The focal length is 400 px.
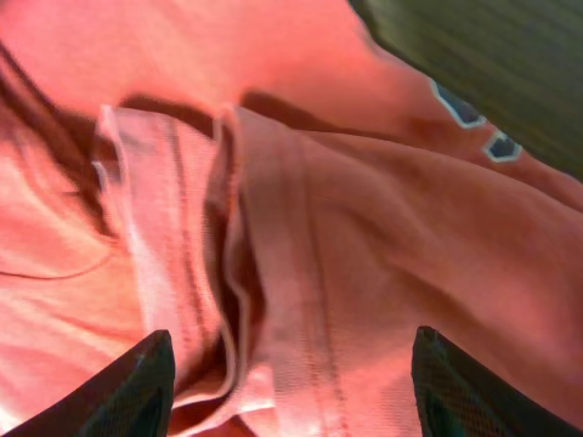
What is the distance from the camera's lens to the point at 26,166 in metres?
0.119

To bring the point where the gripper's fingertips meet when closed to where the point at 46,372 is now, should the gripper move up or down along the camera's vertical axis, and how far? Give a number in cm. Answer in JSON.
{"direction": "down", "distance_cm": 2.1}

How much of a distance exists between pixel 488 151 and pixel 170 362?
5.31 inches

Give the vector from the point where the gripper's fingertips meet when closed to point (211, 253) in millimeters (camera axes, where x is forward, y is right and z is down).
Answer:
(28, -24, -24)

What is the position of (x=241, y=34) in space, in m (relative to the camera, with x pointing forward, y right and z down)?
(0.144, -0.019, -0.068)

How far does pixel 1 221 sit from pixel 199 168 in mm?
65

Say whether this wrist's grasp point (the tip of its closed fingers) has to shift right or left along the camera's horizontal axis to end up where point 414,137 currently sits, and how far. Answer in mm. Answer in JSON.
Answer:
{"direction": "right", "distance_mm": 48}

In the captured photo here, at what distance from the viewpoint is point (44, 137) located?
0.128 m

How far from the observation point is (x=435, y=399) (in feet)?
0.269

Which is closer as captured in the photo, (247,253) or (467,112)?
(247,253)

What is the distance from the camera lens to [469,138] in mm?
151

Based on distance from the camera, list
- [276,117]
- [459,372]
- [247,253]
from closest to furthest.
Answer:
1. [459,372]
2. [247,253]
3. [276,117]

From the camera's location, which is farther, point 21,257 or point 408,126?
point 408,126

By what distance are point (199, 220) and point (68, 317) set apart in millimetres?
63

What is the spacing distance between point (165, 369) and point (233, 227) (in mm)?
46

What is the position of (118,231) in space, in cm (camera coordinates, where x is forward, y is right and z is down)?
(13.0, -5.7, 0.4)

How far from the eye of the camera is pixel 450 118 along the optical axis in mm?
150

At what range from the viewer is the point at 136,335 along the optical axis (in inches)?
5.51

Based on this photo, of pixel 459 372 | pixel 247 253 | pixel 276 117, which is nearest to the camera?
pixel 459 372

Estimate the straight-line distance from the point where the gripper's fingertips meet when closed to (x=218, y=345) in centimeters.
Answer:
3.8

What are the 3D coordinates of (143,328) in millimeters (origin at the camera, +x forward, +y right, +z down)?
(140, -53, 39)

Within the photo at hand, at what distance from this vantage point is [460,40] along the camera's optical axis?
16.2 centimetres

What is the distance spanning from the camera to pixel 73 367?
0.140 m

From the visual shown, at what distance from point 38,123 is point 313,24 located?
103 mm

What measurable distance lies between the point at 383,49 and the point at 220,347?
0.129 m

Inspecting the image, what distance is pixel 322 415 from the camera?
113 millimetres
